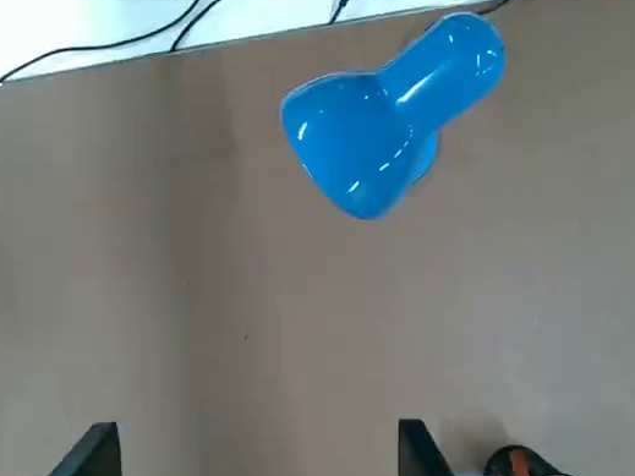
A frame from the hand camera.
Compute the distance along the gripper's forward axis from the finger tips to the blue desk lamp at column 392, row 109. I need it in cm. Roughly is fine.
It's 15 centimetres.

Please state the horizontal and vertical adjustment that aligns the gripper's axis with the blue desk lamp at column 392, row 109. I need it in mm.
Move the gripper 72 millimetres right and 130 millimetres up.

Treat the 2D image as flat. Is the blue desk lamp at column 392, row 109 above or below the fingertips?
The blue desk lamp at column 392, row 109 appears above the fingertips in the 2D image.

